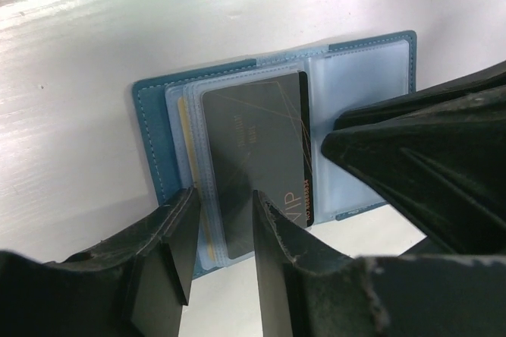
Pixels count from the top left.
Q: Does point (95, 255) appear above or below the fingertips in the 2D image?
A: below
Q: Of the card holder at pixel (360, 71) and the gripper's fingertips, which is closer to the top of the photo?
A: the card holder at pixel (360, 71)
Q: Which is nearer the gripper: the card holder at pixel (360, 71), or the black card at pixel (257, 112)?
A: the black card
